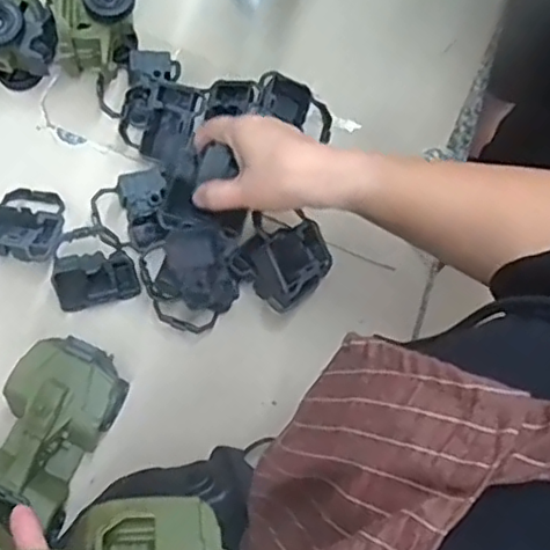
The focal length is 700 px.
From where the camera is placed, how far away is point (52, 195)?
0.627m

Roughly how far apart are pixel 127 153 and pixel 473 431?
499 millimetres

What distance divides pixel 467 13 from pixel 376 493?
65.3 cm

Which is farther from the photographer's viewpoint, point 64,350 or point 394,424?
point 64,350

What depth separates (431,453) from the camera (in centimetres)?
22.1

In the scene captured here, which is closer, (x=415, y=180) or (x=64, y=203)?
(x=415, y=180)

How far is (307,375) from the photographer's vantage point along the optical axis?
23.86 inches

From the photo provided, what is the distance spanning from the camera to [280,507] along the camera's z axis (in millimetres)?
346

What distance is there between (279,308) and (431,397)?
0.364 m

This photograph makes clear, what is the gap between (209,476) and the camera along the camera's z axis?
0.520 metres

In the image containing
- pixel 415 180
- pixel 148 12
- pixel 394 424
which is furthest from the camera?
pixel 148 12

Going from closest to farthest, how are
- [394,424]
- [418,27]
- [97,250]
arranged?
[394,424] → [97,250] → [418,27]

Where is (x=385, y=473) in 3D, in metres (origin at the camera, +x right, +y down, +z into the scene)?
(0.036, 0.066, 0.236)

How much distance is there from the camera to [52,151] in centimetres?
64.8

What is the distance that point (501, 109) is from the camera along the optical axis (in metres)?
1.217

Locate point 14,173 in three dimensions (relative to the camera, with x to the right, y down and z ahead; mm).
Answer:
(-243, -95, 641)

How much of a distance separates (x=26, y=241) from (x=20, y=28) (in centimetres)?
18.5

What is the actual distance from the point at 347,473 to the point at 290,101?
1.525 feet

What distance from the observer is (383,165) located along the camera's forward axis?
458mm

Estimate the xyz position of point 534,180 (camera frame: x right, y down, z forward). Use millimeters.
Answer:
(151, -55, 434)

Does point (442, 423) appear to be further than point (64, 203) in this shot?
No

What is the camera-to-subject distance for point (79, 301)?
23.51 inches

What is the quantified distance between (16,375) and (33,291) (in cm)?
10.6
